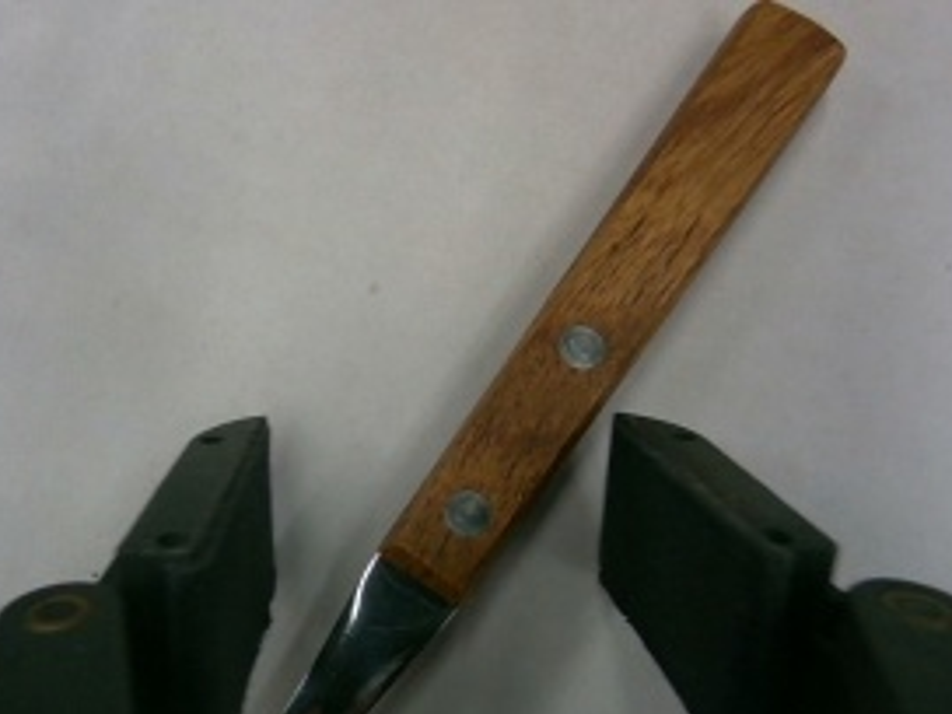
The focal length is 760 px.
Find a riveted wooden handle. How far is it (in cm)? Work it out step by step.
Position in the image: (775, 61)
Edges: (570, 271), (654, 328)
Size in pixels = √((654 − 570)² + (328 − 271)²) = 102 px
True size ≈ 1.4 cm
Distance = focal length × true size ÷ size in pixels = 760 × 1.4 ÷ 102 = 10.4 cm
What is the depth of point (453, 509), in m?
0.099
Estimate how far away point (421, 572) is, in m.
0.099
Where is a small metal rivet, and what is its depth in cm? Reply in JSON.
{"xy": [586, 348], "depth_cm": 10.1}
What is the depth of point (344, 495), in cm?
10.9
